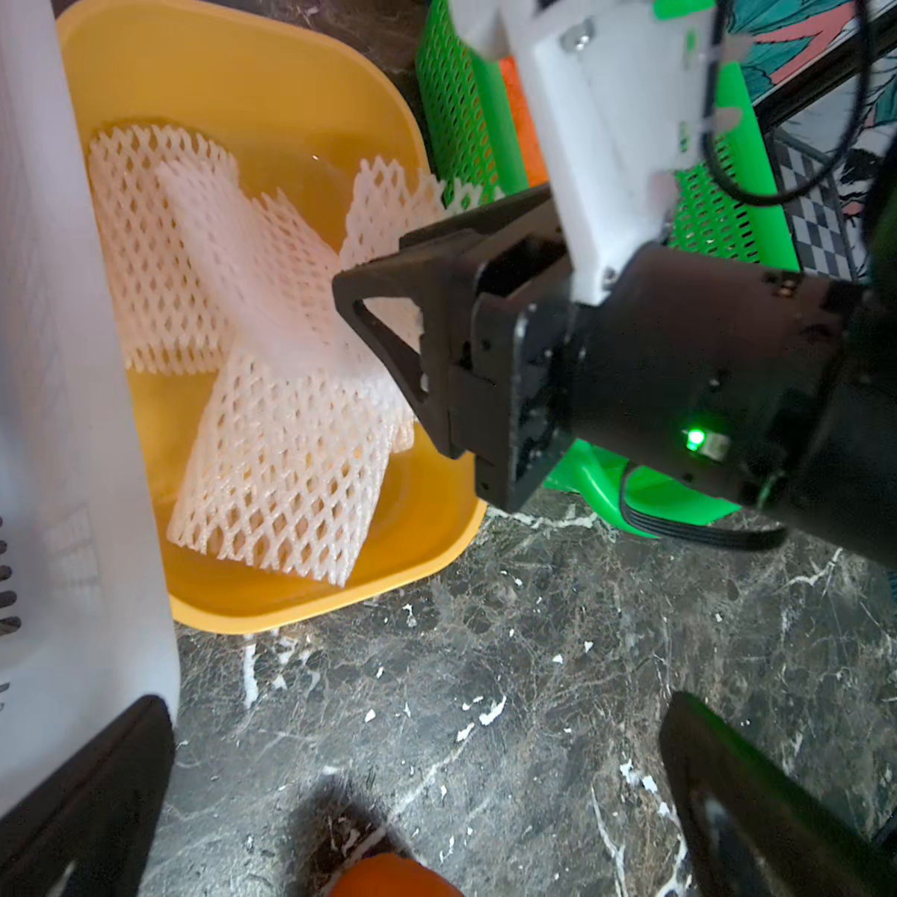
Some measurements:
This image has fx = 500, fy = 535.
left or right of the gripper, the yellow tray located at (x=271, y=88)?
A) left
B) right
A
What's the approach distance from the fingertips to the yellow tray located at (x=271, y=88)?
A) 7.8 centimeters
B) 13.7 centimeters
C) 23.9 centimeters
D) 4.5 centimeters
C
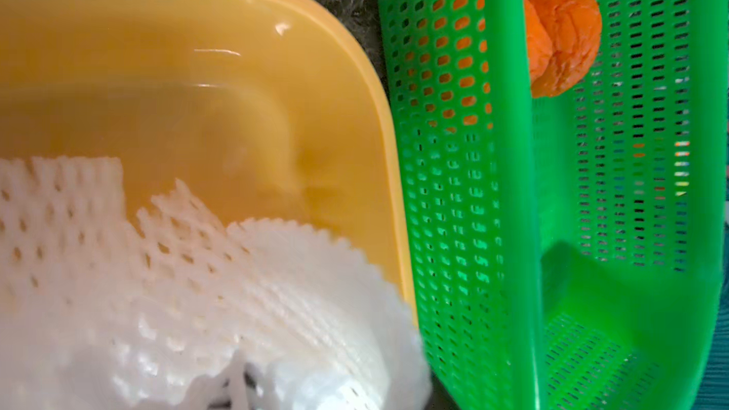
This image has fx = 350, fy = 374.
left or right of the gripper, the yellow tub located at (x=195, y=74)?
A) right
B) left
B
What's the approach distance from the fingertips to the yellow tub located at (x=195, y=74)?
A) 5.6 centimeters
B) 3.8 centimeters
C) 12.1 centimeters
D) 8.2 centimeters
D
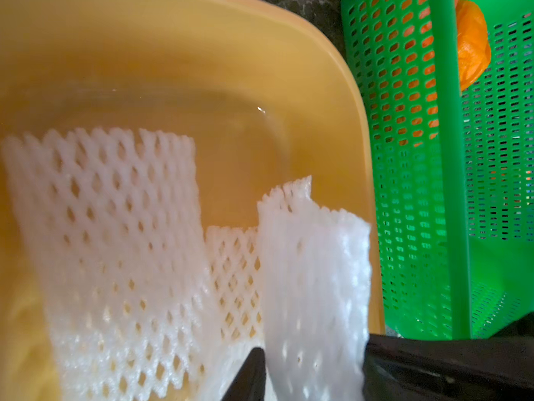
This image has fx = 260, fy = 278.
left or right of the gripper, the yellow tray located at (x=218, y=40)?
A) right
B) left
B
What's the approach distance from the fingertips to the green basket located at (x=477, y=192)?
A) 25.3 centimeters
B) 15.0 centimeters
A
